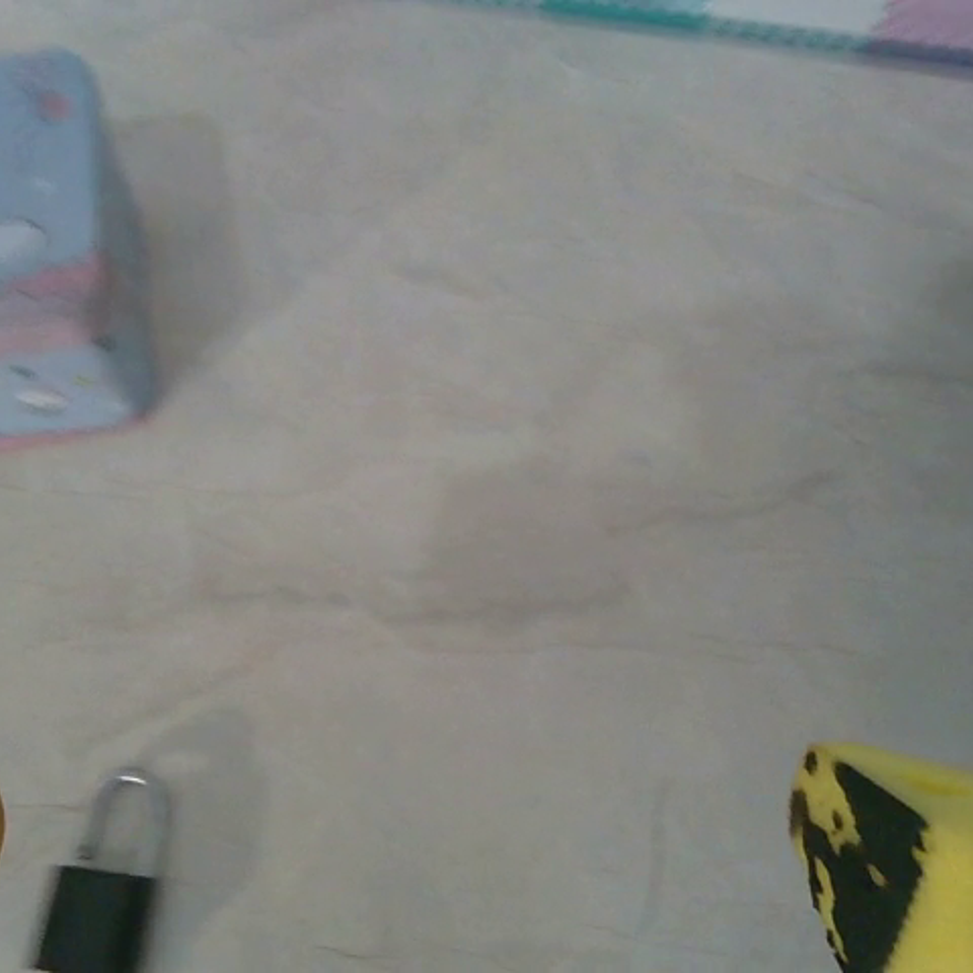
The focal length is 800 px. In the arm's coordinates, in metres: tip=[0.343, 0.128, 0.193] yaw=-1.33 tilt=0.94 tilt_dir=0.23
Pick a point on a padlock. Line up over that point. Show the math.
Padlock: at (98, 913)
Spot straight below the gripper: (386, 859)
Offset right in the image ≈ -0.086 m
Offset up in the image ≈ -0.015 m
Image right, in the arm's axes = (cos(yaw), sin(yaw)) = (cos(-1.33), sin(-1.33)) = (0.238, -0.971)
Image up, in the arm's axes = (-sin(yaw), cos(yaw)) = (0.971, 0.238)
Move = offset right × image right + offset up × image up = -0.086 × (0.238, -0.971) + (-0.015) × (0.971, 0.238) = (-0.035, 0.080) m
Target = tip + move = (0.343, 0.128) + (-0.035, 0.080) = (0.308, 0.208) m
Length of the move = √((-0.035)² + 0.080²) = 0.087 m
Lined up before the move (within 0.02 m)? 0.087 ≥ 0.02, so no
